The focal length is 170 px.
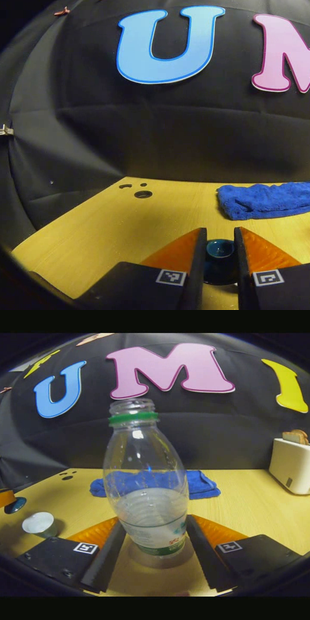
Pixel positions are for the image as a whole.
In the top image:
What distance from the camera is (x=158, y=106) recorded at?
458 millimetres

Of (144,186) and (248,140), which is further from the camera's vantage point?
(144,186)

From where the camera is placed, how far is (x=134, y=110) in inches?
19.26

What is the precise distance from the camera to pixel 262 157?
16.63 inches

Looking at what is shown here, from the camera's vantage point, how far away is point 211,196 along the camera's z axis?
0.454m

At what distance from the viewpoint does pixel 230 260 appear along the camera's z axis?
3.81 inches

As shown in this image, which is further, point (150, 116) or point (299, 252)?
point (150, 116)

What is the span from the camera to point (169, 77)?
0.400 metres

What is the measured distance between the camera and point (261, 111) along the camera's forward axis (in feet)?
1.194

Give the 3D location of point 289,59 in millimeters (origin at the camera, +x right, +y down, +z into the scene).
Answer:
(322, -300, 266)

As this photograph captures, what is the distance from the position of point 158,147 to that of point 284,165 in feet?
1.341

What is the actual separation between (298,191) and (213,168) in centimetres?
27.4

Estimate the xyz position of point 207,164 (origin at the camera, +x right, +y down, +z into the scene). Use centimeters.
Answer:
(16.4, 3.5, 50.5)

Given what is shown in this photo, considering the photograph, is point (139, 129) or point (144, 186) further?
point (144, 186)

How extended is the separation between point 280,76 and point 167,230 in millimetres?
501

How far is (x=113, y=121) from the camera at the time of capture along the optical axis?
0.528 m

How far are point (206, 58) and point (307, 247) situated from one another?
52.9cm
